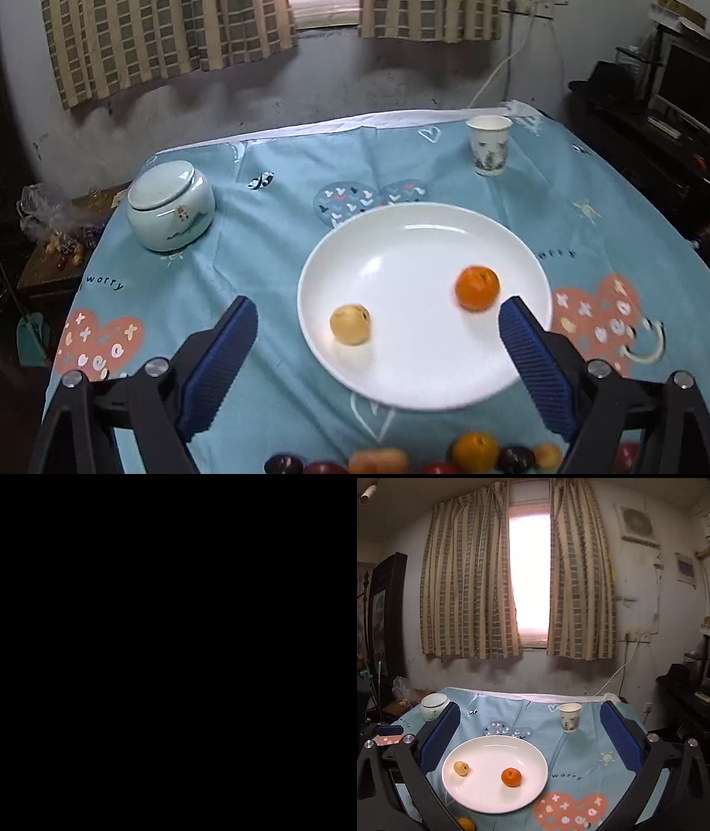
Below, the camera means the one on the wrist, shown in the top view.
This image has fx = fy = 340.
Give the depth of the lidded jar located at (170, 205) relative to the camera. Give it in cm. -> 36.7 cm.
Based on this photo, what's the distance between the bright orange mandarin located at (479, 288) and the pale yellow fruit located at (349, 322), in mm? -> 125 mm.
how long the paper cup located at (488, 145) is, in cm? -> 9.7 cm.
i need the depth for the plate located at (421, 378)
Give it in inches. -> 10.5 in.
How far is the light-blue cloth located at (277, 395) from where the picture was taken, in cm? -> 25.7 cm.
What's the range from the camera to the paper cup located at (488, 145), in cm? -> 48.3 cm.
